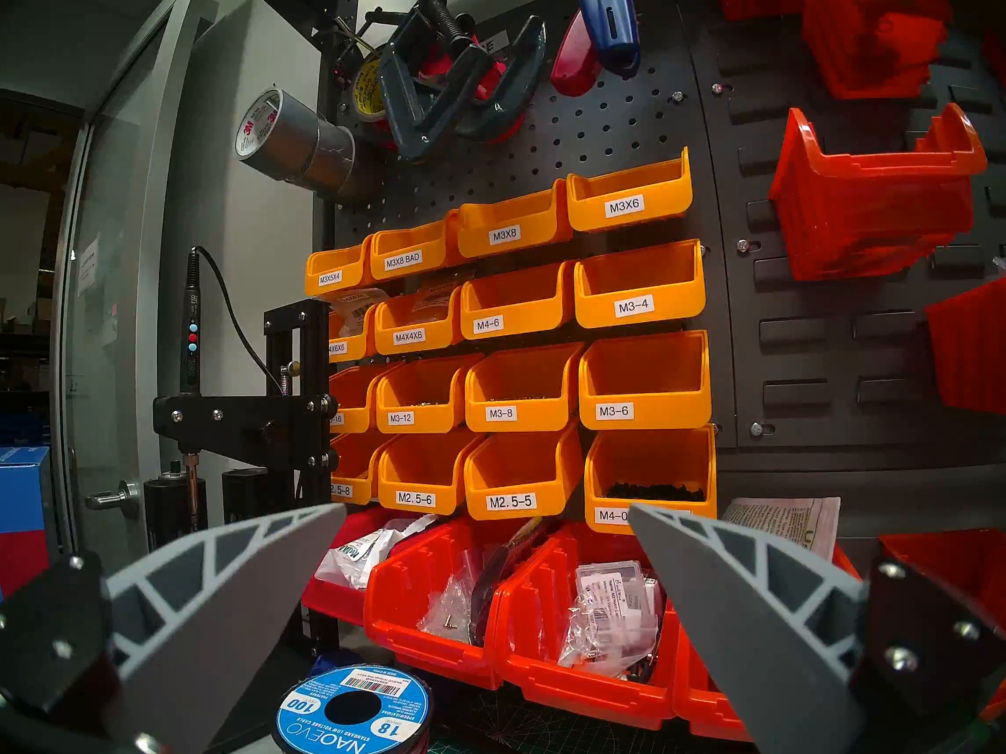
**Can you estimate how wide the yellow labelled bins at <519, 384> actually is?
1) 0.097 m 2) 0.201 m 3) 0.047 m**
1) 0.097 m

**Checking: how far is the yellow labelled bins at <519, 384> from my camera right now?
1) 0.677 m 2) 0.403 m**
2) 0.403 m

